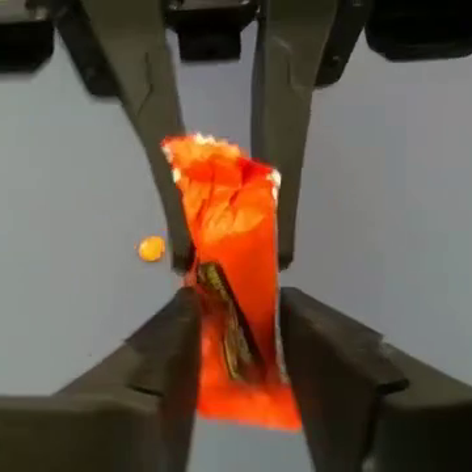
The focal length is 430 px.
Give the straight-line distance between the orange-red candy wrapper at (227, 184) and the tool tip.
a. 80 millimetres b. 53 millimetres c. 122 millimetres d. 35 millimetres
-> d.
